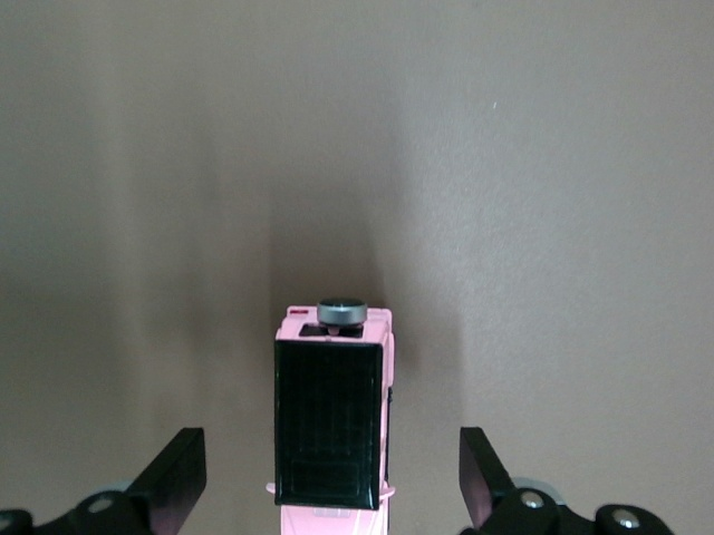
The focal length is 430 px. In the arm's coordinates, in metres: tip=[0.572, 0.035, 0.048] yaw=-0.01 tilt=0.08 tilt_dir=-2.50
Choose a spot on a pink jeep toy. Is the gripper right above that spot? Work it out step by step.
Pink jeep toy: at (334, 412)
Going straight down, the gripper lands at: (334, 430)
Offset right in the image ≈ 0.000 m
Offset up in the image ≈ 0.007 m
Image right, in the arm's axes = (cos(yaw), sin(yaw)) = (cos(-0.01), sin(-0.01)) = (1.000, -0.010)
Image up, in the arm's axes = (-sin(yaw), cos(yaw)) = (0.010, 1.000)
Move = offset right × image right + offset up × image up = 0.000 × (1.000, -0.010) + 0.007 × (0.010, 1.000) = (0.000, 0.007) m
New position = tip + move = (0.572, 0.035) + (0.000, 0.007) = (0.572, 0.042) m
Length of the move = √(0.000² + 0.007²) = 0.007 m
Lined up (within 0.02 m)? 0.007 < 0.02, so yes
